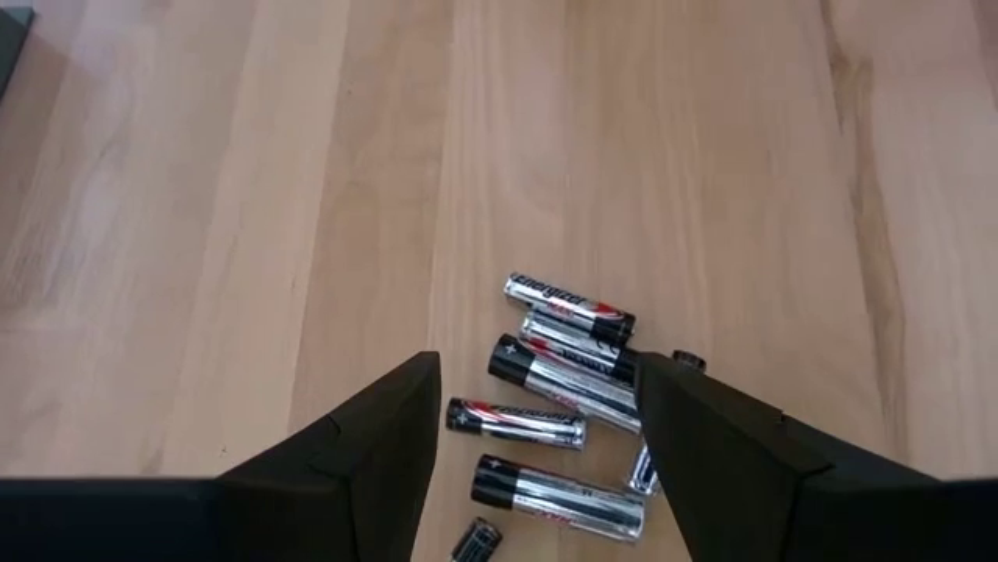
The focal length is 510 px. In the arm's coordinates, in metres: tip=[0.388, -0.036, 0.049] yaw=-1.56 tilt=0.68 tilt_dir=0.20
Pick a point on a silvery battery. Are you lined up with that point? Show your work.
Silvery battery: at (510, 486)
Going straight down, the gripper lands at: (559, 396)
Error right in the image ≈ -0.014 m
Error up in the image ≈ -0.026 m
Image right, in the arm's axes = (cos(yaw), sin(yaw)) = (cos(-1.56), sin(-1.56)) = (0.011, -1.000)
Image up, in the arm's axes = (-sin(yaw), cos(yaw)) = (1.000, 0.011)
Move = error right · image right + error up · image up = -0.014 · (0.011, -1.000) + (-0.026) · (1.000, 0.011) = (-0.026, 0.014) m
Goal = tip + move = (0.388, -0.036) + (-0.026, 0.014) = (0.362, -0.022) m
Distance to move = √((-0.026)² + 0.014²) = 0.030 m
Lined up (within 0.02 m)? 0.030 ≥ 0.02, so no
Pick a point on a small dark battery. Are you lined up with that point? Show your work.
Small dark battery: at (479, 540)
Going straight down, the gripper lands at: (559, 396)
Error right in the image ≈ -0.024 m
Error up in the image ≈ -0.041 m
Image right, in the arm's axes = (cos(yaw), sin(yaw)) = (cos(-1.56), sin(-1.56)) = (0.011, -1.000)
Image up, in the arm's axes = (-sin(yaw), cos(yaw)) = (1.000, 0.011)
Move = error right · image right + error up · image up = -0.024 · (0.011, -1.000) + (-0.041) · (1.000, 0.011) = (-0.041, 0.024) m
Goal = tip + move = (0.388, -0.036) + (-0.041, 0.024) = (0.347, -0.012) m
Distance to move = √((-0.041)² + 0.024²) = 0.048 m
Lined up (within 0.02 m)? 0.048 ≥ 0.02, so no
